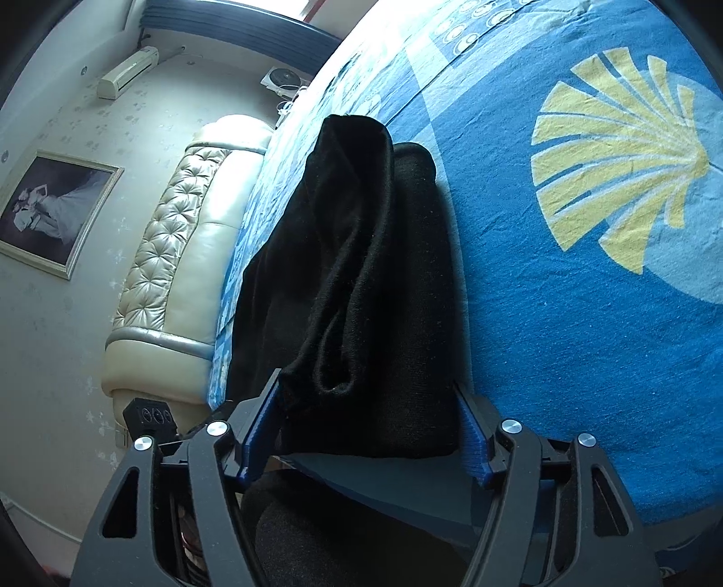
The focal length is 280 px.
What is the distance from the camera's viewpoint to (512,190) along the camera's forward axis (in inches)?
4.25

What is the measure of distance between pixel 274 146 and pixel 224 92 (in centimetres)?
146.8

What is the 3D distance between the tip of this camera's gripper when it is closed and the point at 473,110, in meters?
0.174

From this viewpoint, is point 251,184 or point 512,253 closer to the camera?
point 512,253

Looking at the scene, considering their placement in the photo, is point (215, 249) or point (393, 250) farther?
point (215, 249)

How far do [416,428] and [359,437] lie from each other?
0.029 meters

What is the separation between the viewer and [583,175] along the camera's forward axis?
0.250ft

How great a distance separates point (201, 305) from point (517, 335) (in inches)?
49.72

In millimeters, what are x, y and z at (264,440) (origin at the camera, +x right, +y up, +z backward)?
(-34, -46, -81)

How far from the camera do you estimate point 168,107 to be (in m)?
1.461

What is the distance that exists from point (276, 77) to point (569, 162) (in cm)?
288.6

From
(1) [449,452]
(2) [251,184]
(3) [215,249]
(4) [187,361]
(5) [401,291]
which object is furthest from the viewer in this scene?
(2) [251,184]

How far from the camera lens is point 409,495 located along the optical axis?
112 mm

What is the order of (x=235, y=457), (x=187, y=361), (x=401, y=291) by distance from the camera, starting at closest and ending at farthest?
(x=235, y=457), (x=401, y=291), (x=187, y=361)

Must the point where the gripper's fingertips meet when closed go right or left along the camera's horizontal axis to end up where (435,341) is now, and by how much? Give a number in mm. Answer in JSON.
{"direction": "right", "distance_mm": 24}

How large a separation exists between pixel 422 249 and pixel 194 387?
118.2 cm

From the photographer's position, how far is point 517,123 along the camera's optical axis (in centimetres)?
10.7

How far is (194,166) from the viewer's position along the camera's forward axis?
1.297 m

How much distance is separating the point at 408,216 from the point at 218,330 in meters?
1.106

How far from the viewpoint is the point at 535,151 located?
9.8 cm

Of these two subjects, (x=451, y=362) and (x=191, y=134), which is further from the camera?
(x=191, y=134)

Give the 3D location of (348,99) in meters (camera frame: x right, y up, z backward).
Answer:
(-0.032, 0.368, -0.399)

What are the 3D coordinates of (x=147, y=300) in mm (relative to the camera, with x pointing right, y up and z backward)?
(-1004, 16, -984)

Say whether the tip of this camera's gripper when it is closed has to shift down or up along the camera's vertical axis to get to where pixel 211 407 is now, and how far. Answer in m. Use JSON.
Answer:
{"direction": "down", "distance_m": 0.342}

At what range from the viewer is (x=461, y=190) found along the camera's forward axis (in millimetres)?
136

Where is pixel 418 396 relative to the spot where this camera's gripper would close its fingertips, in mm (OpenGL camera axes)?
(17, 4, 38)

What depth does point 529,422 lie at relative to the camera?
0.080 meters
